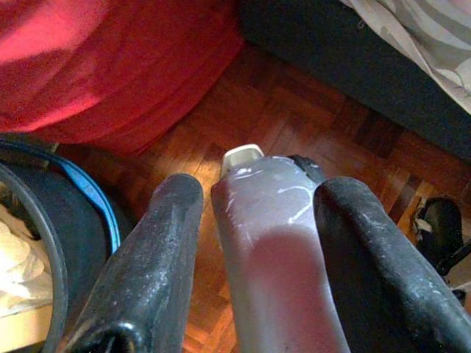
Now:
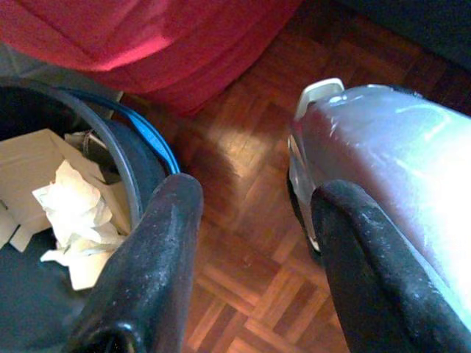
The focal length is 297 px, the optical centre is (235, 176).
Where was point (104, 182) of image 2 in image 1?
[31, 237]
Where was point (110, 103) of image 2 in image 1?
[44, 154]
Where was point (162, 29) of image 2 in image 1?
[90, 90]
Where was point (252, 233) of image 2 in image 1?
[198, 271]
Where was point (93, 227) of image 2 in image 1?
[21, 282]
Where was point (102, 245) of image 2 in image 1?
[32, 300]
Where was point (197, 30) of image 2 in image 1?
[129, 87]
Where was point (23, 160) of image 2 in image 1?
out of view
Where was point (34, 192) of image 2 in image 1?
out of view
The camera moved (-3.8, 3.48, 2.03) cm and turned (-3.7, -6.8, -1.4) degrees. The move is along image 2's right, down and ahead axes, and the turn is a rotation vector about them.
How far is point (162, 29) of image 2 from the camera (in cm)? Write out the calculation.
In image 1: (90, 90)
Lens distortion: small
Corrected for the turn = (90, 90) rotated by (3.7, 6.8, 1.4) degrees = (131, 71)
Disparity in y = 71 - 29 = 42 px
Pixels from centre = 71 - 176 = -105 px
Depth = (focal length * move down - pixels from centre * move ahead) / disparity = (297 * 3.48 - (-105) * 2.03) / 42 = (1033.56 - (-213.15)) / 42 = 1246.71 / 42 = 29.7 cm
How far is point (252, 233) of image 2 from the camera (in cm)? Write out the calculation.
In image 1: (198, 271)
Lens distortion: small
Corrected for the turn = (198, 271) rotated by (3.7, 6.8, 1.4) degrees = (232, 249)
Disparity in x = 232 - 252 = -20 px
Pixels from centre = 232 - 235 = -3 px
Depth = (focal length * move right - pixels from centre * move ahead) / disparity = (297 * (-3.8) - (-3) * 2.03) / (-20) = (-1128.6 - (-6.09)) / (-20) = -1122.51 / (-20) = 56.1 cm
